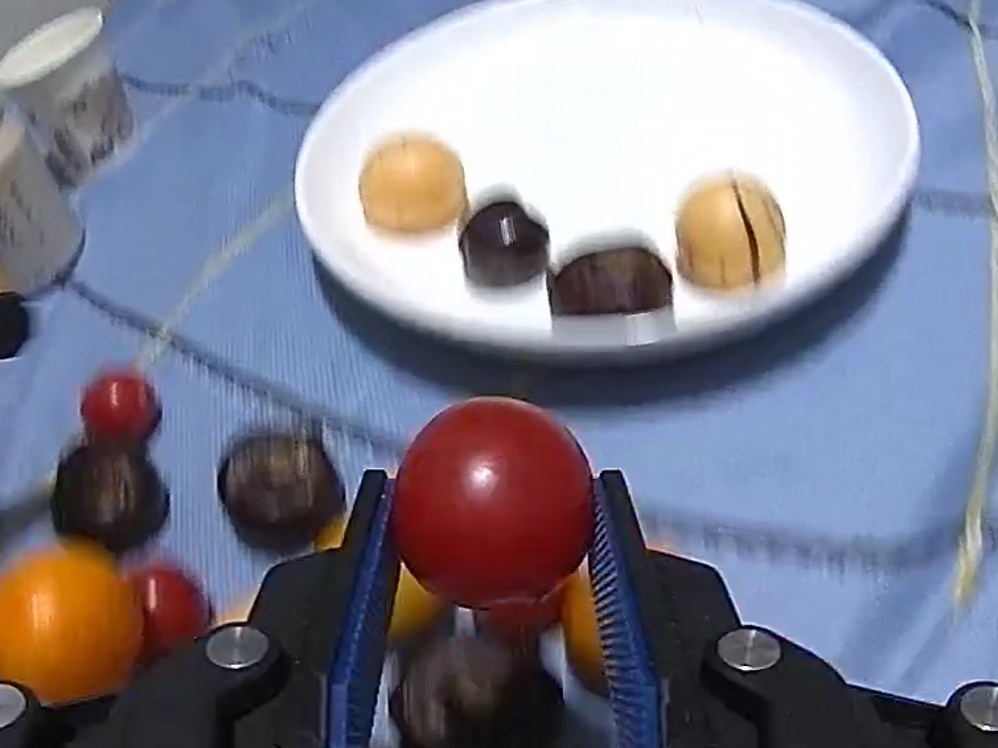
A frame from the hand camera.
Set the gripper width for the red tomato: how wide is it?
A. 28 mm
B. 7 mm
C. 14 mm
=> A
How far is the red tomato from where the picture was taken?
A. 189 mm
B. 108 mm
=> B
